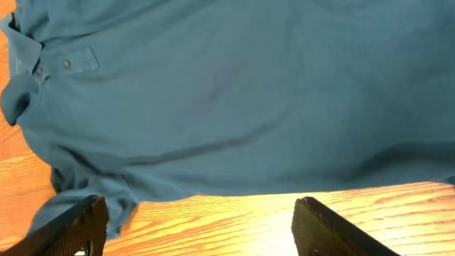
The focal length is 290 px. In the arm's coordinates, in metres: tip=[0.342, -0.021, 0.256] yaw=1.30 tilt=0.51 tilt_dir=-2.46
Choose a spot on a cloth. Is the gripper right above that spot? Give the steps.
Cloth: at (232, 70)
Spot straight below the gripper: (296, 106)
Error right in the picture: about -0.077 m
Error up in the picture: about 0.040 m
Picture right, in the arm's axes = (cos(yaw), sin(yaw)) = (cos(1.30), sin(1.30)) = (0.267, 0.964)
Picture up, in the arm's axes = (-sin(yaw), cos(yaw)) = (-0.964, 0.267)
Move = error right * picture right + error up * picture up = -0.077 * (0.267, 0.964) + 0.040 * (-0.964, 0.267) = (-0.059, -0.064) m
New position = tip + move = (0.342, -0.021) + (-0.059, -0.064) = (0.283, -0.085) m
Distance to move = sqrt((-0.059)^2 + (-0.064)^2) = 0.087 m
Lined up (within 0.02 m)? 0.087 >= 0.02, so no
